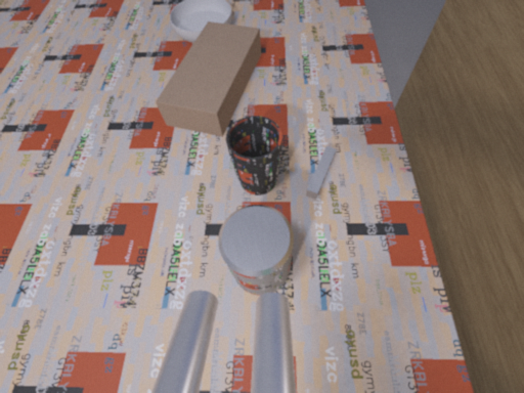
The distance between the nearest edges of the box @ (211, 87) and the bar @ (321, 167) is 167 mm.
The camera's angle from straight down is 29 degrees.
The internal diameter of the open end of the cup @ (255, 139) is 63 mm.
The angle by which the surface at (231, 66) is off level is 0 degrees.
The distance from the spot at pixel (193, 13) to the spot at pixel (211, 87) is 318 mm.
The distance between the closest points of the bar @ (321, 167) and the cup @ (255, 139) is 45 mm.
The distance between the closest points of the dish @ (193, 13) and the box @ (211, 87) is 11 mm.
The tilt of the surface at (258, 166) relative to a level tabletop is 89 degrees.
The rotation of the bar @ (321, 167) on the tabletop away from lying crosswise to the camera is 65 degrees.
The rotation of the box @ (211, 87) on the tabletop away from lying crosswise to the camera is 73 degrees.
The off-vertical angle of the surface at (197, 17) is 89 degrees.
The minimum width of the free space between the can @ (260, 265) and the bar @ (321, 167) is 85 mm.
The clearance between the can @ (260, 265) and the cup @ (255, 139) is 63 mm.
